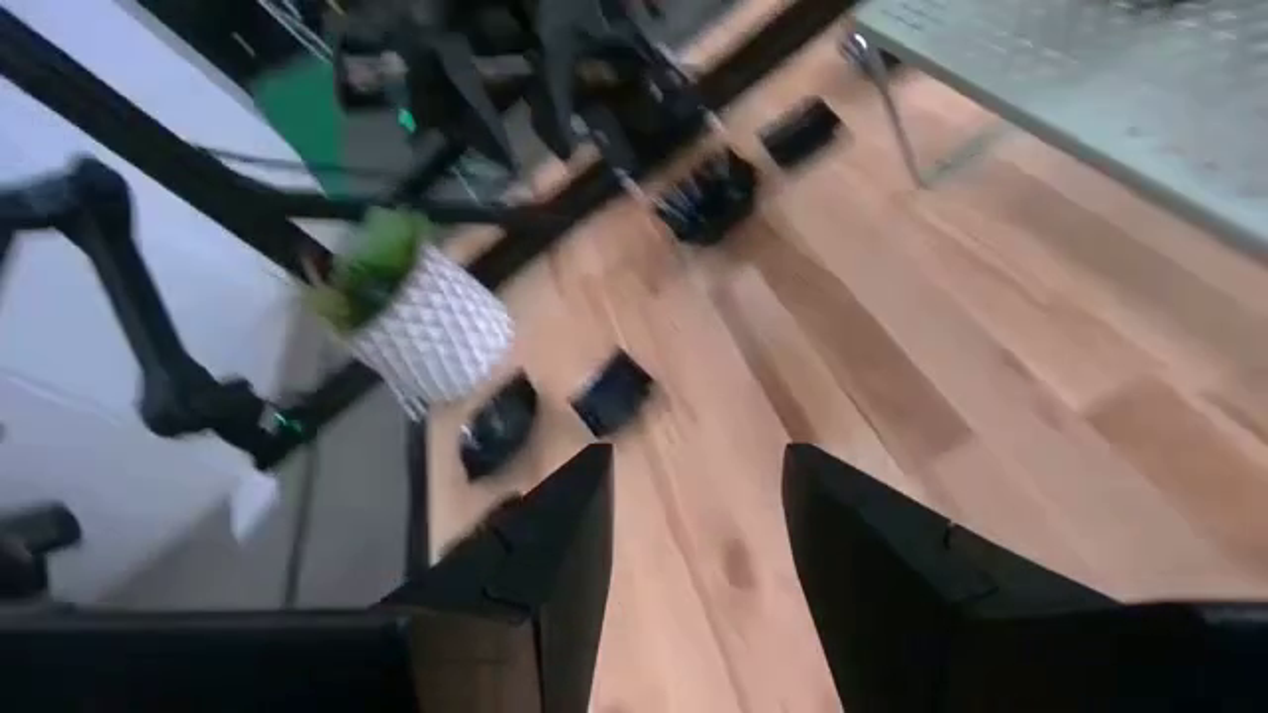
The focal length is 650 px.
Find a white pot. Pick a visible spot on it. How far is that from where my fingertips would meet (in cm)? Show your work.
Where the fingertips would meet: pixel (709, 467), depth ≈ 10.9 cm
White pot: pixel (428, 315), depth ≈ 58.7 cm
Forward = object depth − fingertip depth = 58.7 − 10.9 = 47.8 cm
Right of the fingertips ≈ -21.0 cm
Down from the fingertips ≈ -5.7 cm
Distance = √(forward² + right² + down²) = √(47.8² + (-21.0)² + (-5.7)²) = 52.5 cm
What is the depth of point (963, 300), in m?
0.394
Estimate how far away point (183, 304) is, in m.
2.774
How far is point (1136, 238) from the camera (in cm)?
35.3
